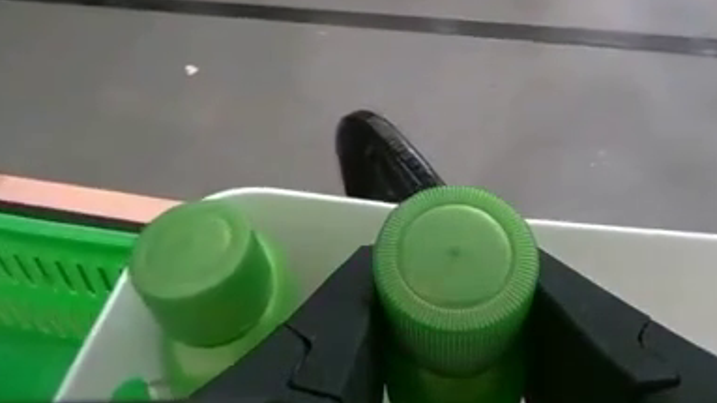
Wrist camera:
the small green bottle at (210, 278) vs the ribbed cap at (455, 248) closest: The ribbed cap.
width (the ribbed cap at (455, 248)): 2.1 centimeters.
